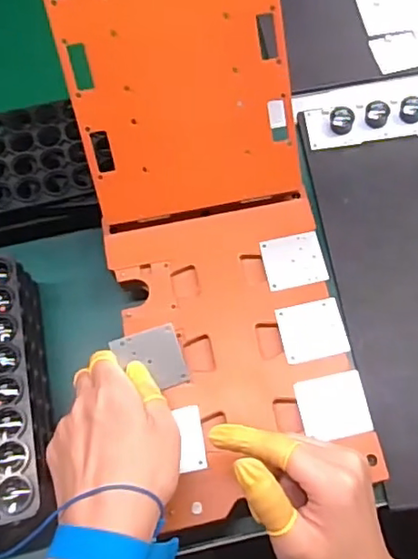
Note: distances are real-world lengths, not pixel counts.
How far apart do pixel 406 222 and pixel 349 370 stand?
0.161 metres

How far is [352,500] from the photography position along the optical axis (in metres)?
0.323

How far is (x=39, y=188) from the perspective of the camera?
19.71 inches

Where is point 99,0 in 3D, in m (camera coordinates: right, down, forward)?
(-0.073, -0.190, 0.418)

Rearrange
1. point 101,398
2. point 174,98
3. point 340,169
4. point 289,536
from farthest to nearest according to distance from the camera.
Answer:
point 340,169 > point 174,98 > point 101,398 > point 289,536

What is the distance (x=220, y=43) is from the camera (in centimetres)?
43.0

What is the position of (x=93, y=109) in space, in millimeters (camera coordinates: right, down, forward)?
(-82, -123, 444)

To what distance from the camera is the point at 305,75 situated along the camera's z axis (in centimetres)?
59.1

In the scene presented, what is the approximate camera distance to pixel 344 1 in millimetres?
615

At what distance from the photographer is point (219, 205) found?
47.9 cm

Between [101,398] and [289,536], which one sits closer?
[289,536]

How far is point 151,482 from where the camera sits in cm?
35.0

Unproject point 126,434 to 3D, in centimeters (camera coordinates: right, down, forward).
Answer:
(-4.9, 9.6, 36.3)

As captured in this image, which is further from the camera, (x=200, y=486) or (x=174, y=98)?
(x=174, y=98)

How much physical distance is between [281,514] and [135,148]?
11.14 inches

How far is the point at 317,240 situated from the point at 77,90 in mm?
211

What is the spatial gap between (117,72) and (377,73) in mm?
276

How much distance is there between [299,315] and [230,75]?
18.6 cm

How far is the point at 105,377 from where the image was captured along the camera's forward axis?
0.393m

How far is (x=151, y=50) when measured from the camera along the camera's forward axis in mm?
432

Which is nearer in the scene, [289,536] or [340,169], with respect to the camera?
[289,536]

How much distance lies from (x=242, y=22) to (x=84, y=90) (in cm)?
12.4

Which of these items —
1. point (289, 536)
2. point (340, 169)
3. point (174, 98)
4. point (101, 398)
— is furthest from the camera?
point (340, 169)
